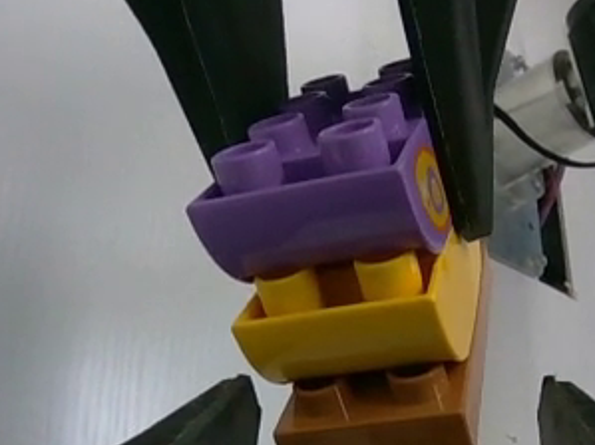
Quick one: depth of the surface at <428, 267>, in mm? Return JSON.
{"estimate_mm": 117}
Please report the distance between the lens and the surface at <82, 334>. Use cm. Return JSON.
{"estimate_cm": 32.2}
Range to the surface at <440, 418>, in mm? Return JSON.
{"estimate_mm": 114}
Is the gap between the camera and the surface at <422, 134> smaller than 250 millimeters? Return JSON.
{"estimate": true}
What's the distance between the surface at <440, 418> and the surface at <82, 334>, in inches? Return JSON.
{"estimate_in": 9.2}
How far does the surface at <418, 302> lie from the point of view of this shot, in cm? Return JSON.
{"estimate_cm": 10.8}
